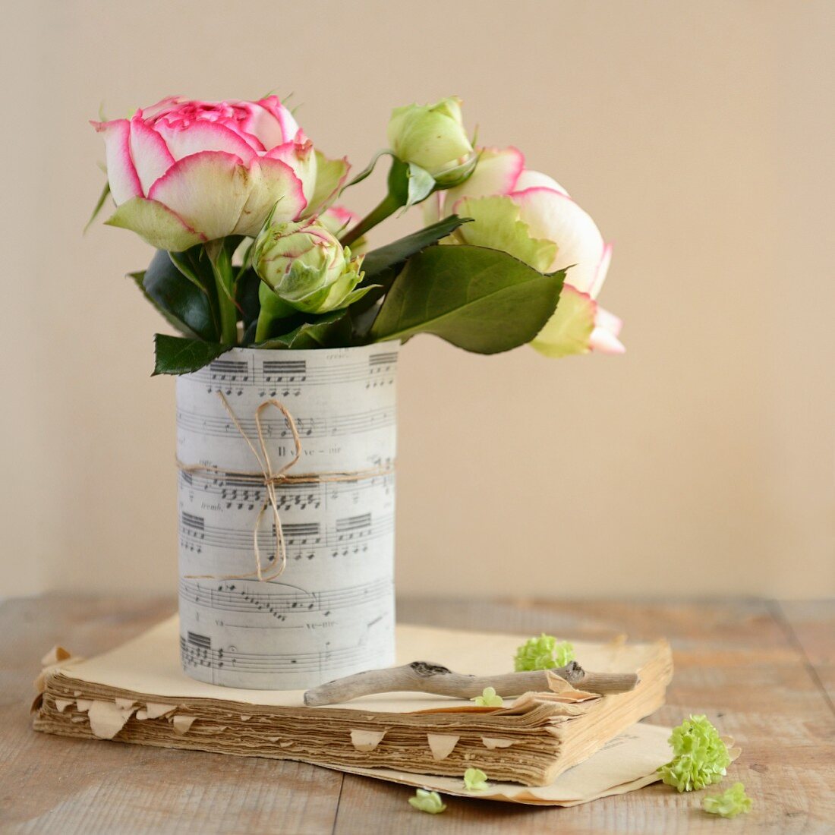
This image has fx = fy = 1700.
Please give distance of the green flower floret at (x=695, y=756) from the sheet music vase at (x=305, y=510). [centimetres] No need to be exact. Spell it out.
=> Sixteen centimetres.
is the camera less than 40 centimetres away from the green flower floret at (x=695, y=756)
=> No.
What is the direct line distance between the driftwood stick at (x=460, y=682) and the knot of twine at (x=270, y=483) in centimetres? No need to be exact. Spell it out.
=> Ten centimetres.
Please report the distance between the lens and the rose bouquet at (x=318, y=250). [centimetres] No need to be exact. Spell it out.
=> Fifty-five centimetres.
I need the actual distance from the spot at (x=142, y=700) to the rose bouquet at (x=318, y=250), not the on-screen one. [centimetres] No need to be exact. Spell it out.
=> Seventeen centimetres.
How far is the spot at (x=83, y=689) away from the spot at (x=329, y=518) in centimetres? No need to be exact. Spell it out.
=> Eleven centimetres.
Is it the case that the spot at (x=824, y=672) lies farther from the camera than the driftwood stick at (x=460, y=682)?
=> Yes.
